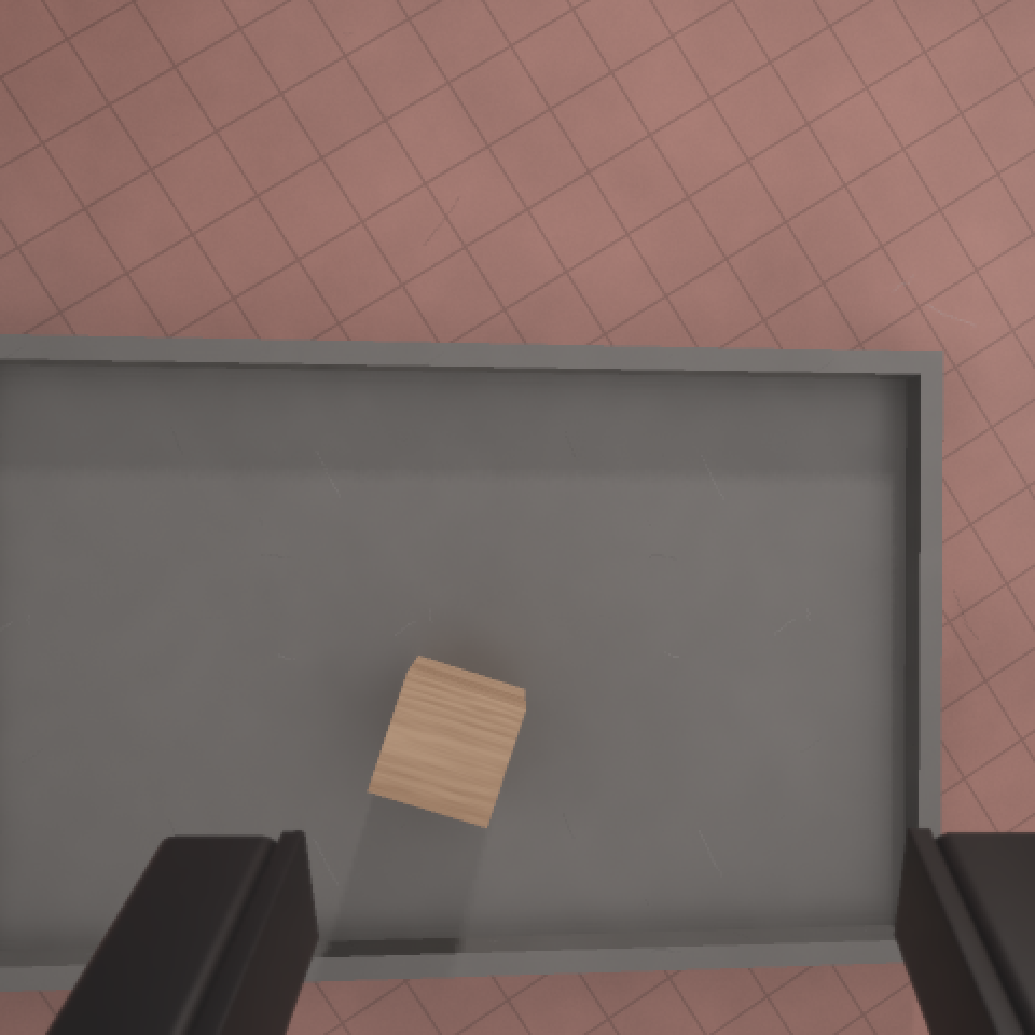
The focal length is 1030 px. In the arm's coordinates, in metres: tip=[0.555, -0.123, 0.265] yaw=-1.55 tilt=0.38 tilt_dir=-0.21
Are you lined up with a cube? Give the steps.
Cube: pixel (449, 740)
Spot straight below the gripper: (545, 648)
Offset right in the picture ≈ -0.026 m
Offset up in the picture ≈ -0.019 m
Picture right, in the arm's axes = (cos(yaw), sin(yaw)) = (cos(-1.55), sin(-1.55)) = (0.021, -1.000)
Picture up, in the arm's axes = (-sin(yaw), cos(yaw)) = (1.000, 0.021)
Move = offset right × picture right + offset up × picture up = -0.026 × (0.021, -1.000) + (-0.019) × (1.000, 0.021) = (-0.020, 0.026) m
New position = tip + move = (0.555, -0.123) + (-0.020, 0.026) = (0.535, -0.097) m
Length of the move = √((-0.020)² + 0.026²) = 0.033 m
Lined up (within 0.02 m)? 0.033 ≥ 0.02, so no
